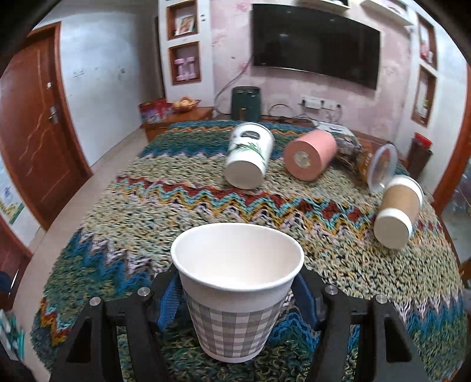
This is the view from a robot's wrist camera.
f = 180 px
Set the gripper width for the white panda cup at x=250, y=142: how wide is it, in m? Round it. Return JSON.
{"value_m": 0.05}
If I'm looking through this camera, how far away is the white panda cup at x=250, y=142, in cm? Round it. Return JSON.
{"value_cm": 21}
